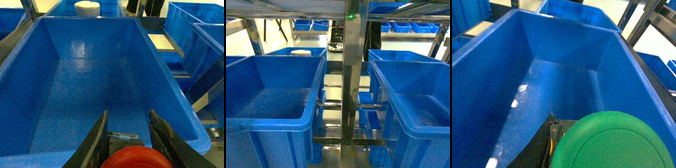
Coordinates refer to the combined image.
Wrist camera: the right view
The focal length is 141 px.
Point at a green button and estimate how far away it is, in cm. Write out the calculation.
Position in the image: (613, 144)
Edges: (560, 139), (661, 139)
Size in pixels = 661 − 560 = 101 px
True size ≈ 4.7 cm
Distance = focal length × true size ÷ size in pixels = 141 × 4.7 ÷ 101 = 6.6 cm
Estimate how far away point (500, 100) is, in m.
0.380
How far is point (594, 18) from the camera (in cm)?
84.8
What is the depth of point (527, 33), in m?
0.489
